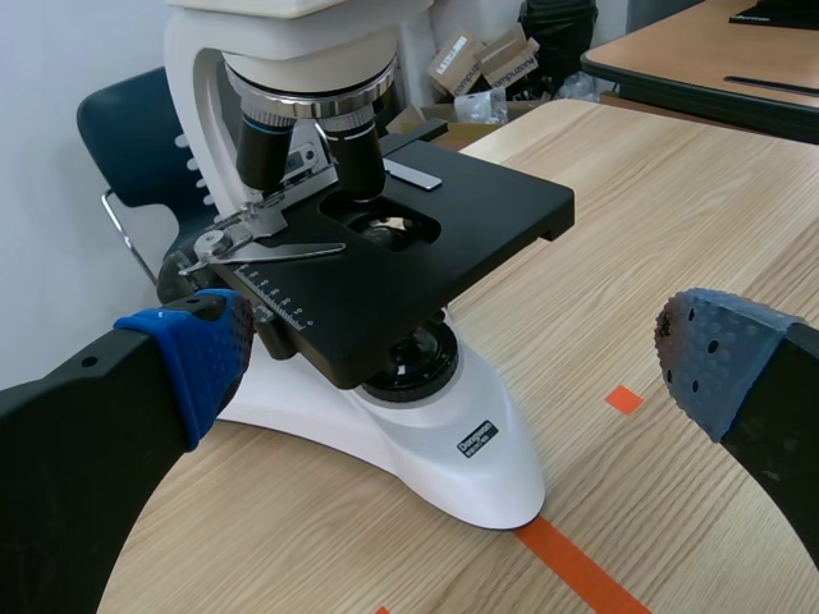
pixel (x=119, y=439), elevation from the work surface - 9.6in
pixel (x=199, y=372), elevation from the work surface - 9.3in
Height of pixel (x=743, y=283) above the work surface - 0.0in
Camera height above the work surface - 11.9in
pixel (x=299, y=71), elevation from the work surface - 9.9in
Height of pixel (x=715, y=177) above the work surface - 0.0in
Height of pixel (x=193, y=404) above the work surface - 9.2in
